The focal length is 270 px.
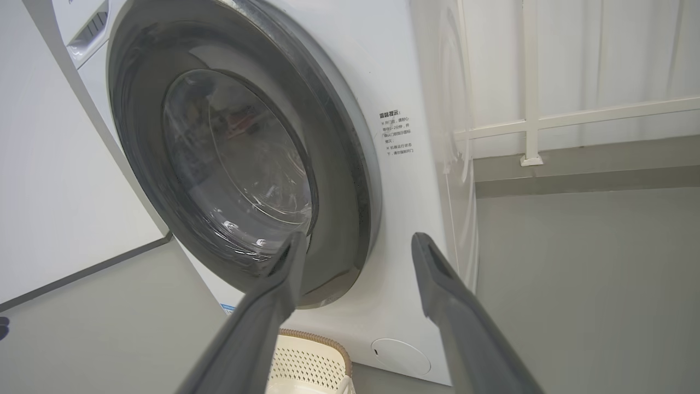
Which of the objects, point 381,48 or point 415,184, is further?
point 415,184

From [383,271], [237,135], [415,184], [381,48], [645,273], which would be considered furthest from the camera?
[645,273]

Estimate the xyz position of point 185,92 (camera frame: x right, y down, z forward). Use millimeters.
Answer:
(-240, -150, 391)

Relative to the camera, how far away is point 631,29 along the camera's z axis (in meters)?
0.70

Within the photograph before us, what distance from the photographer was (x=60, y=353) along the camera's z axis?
0.82 m

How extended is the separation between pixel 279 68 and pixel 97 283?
1.58m

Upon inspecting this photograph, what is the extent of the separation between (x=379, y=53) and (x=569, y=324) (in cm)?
60.5

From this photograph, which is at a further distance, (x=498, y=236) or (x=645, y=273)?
(x=498, y=236)

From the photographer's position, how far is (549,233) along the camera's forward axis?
72.0cm

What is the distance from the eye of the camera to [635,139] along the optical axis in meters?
0.85

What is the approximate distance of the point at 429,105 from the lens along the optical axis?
0.834 ft

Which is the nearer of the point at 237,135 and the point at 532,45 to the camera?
the point at 237,135

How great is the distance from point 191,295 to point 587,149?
1.48m

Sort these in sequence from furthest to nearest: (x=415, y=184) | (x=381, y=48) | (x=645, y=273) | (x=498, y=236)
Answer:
(x=498, y=236) → (x=645, y=273) → (x=415, y=184) → (x=381, y=48)

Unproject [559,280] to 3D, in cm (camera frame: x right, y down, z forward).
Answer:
(47.6, 19.5, 58.8)

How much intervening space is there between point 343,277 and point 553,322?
1.513 feet

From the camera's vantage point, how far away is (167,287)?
101.8 cm

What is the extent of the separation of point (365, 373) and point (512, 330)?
0.997 ft

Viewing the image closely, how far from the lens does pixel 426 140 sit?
26.0cm

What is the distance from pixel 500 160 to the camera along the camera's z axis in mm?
993

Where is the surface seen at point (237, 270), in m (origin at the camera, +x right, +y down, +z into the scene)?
(-0.196, 0.134, 0.474)

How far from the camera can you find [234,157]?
47.9cm

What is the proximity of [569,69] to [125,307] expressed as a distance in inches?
67.86
